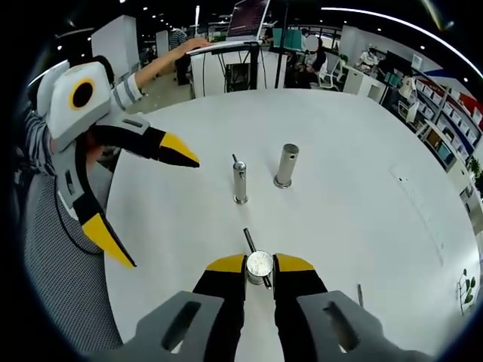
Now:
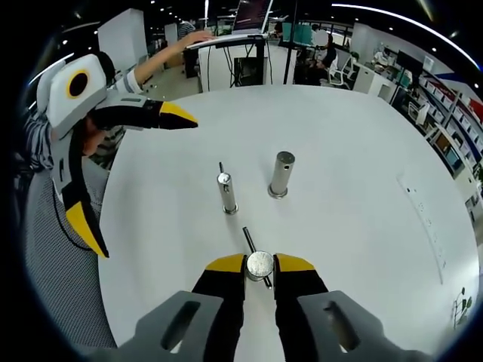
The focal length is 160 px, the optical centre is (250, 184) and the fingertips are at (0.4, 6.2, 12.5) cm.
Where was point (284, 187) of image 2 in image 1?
[289, 178]
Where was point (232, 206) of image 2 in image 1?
[242, 196]
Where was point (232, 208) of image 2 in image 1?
[242, 198]
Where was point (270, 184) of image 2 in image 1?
[276, 175]
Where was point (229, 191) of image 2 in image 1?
[244, 179]
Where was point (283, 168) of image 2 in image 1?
[289, 158]
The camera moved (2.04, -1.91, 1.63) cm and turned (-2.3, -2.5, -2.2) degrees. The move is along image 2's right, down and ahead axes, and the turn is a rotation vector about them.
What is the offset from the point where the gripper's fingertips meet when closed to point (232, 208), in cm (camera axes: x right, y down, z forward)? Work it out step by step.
Same point in image 1: (242, 198)
Lens distortion: small
Without the rotation = (242, 198) rotated by (2.3, 2.5, 2.2) degrees = (249, 191)
Disparity in x = 249 − 232 = 17 px
Pixels from centre = 249 − 250 = -1 px
Depth = (focal length × move right − pixels from centre × move ahead) ÷ disparity = (160 × 2.04 − (-1) × 1.63) ÷ 17 = (326.4 − (-1.63)) ÷ 17 = 328.03 ÷ 17 = 19.3 cm
Right of the camera ≈ -2.3 cm
Down from the camera ≈ 3.0 cm
From the fingertips = (right, down, depth) − fingertips = (-2.3, 3.0, 19.3) − (0.4, 6.2, 12.5) = (-2.7, -3.2, 6.8) cm
Between the fingers? no
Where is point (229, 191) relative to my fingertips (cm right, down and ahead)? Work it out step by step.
Same point in image 1: (244, 179)
Lens distortion: small
Without the rotation = (244, 179) rotated by (2.3, 2.5, 2.2) degrees = (251, 172)
Disparity in x = 251 − 229 = 22 px
Pixels from centre = 251 − 250 = 1 px
Depth = (focal length × move right − pixels from centre × move ahead) ÷ disparity = (160 × 2.04 − 1 × 1.63) ÷ 22 = (326.4 − 1.63) ÷ 22 = 324.77 ÷ 22 = 14.8 cm
Right of the camera = (x − centre x) × depth ÷ focal length = (229 − 250) × 14.8 ÷ 160 = -1.9 cm
Down from the camera = (y − centre y) × depth ÷ focal length = (191 − 184) × 14.8 ÷ 160 = 0.6 cm
From the fingertips = (right, down, depth) − fingertips = (-1.9, 0.6, 14.8) − (0.4, 6.2, 12.5) = (-2.3, -5.6, 2.3) cm
Between the fingers? no
